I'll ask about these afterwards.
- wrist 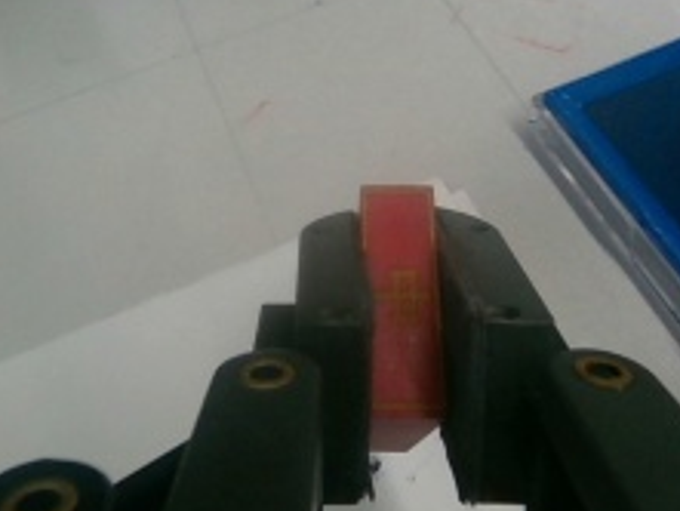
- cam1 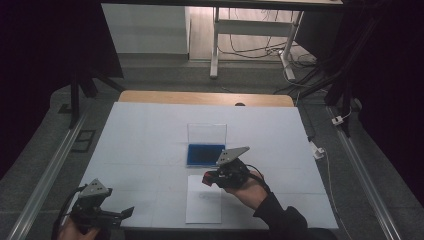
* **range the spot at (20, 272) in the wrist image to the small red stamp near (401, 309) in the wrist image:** 6 inches
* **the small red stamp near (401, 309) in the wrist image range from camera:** 4 inches
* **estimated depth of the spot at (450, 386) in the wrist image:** 3 inches
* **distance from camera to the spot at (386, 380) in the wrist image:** 4 inches
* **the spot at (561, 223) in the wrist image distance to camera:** 8 inches
